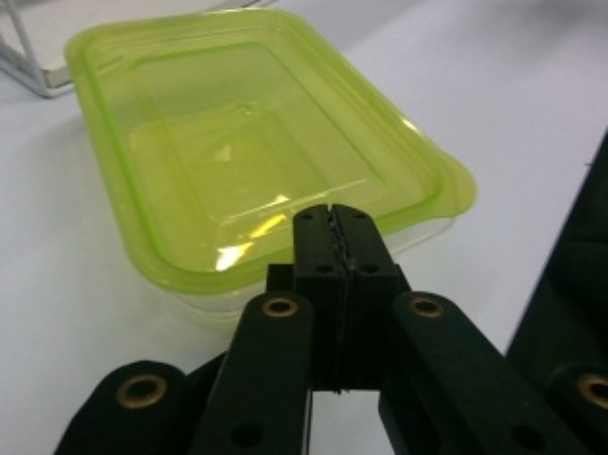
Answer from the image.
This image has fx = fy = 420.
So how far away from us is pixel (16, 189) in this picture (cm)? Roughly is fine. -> approximately 18 cm
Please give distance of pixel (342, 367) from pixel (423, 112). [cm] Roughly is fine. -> approximately 21 cm
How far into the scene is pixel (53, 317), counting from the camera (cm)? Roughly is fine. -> approximately 15 cm
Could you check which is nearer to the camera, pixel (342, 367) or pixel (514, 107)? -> pixel (342, 367)
